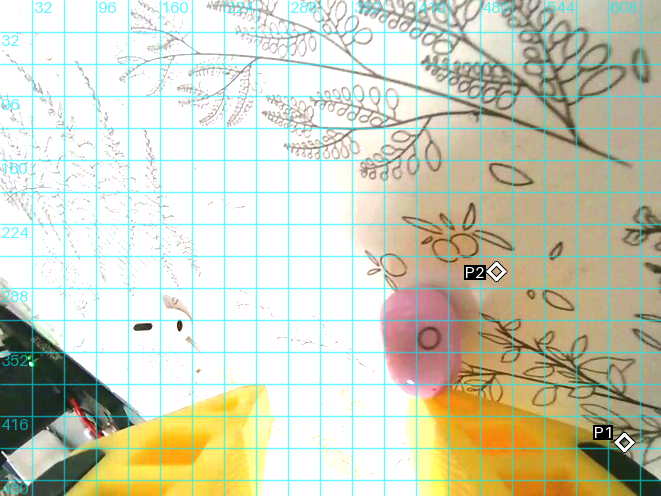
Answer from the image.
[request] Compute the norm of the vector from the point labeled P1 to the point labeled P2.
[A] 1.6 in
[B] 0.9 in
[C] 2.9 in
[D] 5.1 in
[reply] [A] 1.6 in
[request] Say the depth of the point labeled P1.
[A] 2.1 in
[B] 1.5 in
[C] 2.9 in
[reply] [C] 2.9 in
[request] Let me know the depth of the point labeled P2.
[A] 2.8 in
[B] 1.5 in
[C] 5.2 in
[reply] [A] 2.8 in
